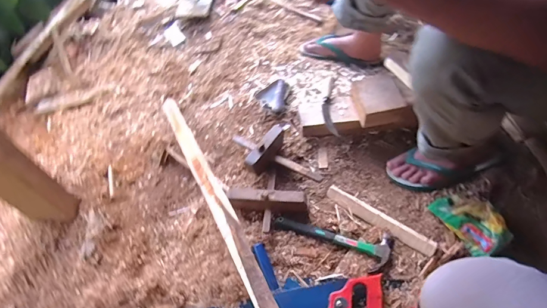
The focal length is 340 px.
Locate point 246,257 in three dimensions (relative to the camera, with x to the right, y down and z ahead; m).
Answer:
(-0.047, 0.184, 0.607)

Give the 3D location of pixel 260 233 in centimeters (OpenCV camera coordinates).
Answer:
(-3.0, 18.4, 78.9)

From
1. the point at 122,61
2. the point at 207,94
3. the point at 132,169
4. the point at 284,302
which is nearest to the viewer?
the point at 284,302

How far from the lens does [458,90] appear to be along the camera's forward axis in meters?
0.50

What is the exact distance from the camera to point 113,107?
1070mm

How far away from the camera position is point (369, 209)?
2.690ft

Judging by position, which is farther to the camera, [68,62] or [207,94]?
[68,62]

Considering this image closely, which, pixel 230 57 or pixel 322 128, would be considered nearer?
pixel 322 128

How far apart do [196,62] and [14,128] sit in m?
0.63

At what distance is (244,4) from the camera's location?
131.0 cm

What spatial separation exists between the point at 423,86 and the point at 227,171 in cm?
54.9

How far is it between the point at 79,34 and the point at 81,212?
790 mm

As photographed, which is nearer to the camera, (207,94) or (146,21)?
(207,94)

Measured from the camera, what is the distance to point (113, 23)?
132.6 centimetres

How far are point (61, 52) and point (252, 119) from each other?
2.642 ft

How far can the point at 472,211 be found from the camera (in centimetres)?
76.1

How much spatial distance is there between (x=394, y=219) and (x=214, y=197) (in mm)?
420

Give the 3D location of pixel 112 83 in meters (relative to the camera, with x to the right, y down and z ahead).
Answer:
(-0.536, -0.234, 1.136)

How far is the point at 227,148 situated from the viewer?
37.57 inches

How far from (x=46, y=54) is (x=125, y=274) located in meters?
0.92

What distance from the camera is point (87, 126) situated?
3.345ft

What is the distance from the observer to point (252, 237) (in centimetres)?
78.1

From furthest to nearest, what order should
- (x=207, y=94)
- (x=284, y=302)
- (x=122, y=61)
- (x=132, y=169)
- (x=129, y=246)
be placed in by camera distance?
(x=122, y=61) > (x=207, y=94) > (x=132, y=169) > (x=129, y=246) > (x=284, y=302)
